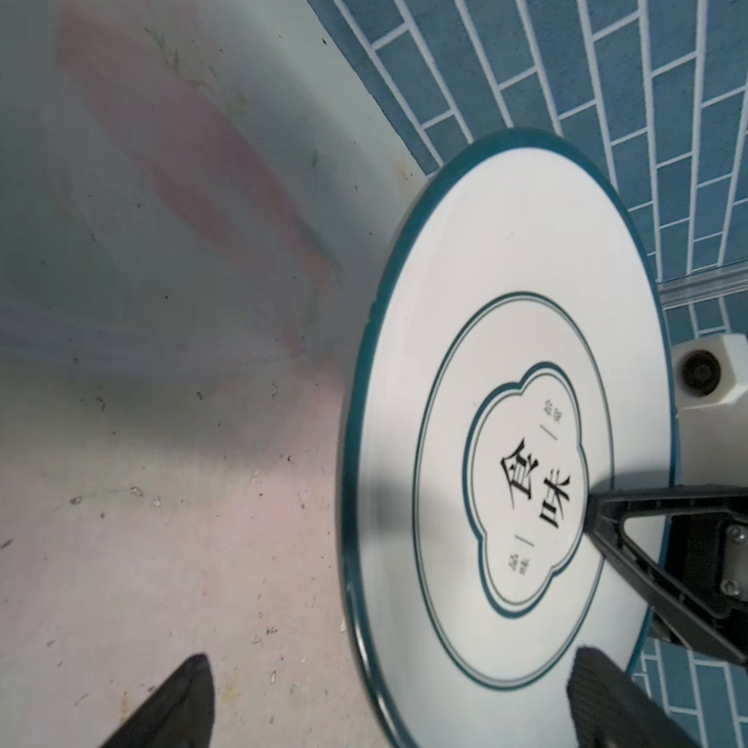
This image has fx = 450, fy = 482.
### How far are the gripper fingertips from the round plate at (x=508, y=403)? Tell me briefly.
That's about 3.1 inches.

